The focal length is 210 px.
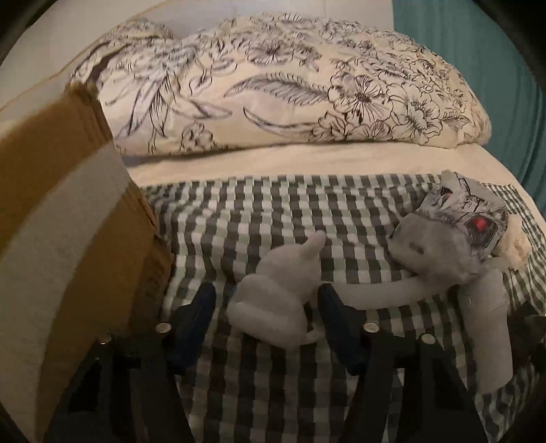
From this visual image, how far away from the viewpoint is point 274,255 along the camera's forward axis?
0.114 metres

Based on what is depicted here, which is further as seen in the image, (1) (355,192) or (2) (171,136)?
(2) (171,136)

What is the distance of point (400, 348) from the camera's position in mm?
60

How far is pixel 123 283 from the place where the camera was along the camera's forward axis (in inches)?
3.58

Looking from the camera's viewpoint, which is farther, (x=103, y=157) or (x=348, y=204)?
(x=348, y=204)

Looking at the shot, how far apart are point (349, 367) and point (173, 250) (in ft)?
0.527

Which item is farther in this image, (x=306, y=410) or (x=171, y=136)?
(x=171, y=136)

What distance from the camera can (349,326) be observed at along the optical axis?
7.6 centimetres

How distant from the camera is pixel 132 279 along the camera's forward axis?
9.9 centimetres

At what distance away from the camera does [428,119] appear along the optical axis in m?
0.234

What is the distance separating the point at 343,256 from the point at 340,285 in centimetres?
2.5

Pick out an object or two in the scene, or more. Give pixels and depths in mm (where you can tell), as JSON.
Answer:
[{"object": "small grey soft toy", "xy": [283, 300], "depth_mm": 100}, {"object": "long pale tube", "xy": [392, 292], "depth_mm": 127}, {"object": "cardboard box", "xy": [68, 238]}, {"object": "cream rag", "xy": [512, 245]}, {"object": "checked cloth", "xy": [273, 222], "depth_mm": 184}]

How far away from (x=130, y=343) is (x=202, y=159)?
0.280 metres

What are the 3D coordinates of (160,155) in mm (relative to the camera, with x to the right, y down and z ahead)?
(-181, -136, 316)

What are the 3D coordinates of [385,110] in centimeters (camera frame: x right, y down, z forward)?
(17.5, -18.0, 22.9)

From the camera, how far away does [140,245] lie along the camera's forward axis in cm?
11.2

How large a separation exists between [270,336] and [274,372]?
0.035 meters

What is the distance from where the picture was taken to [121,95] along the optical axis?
20.8 centimetres
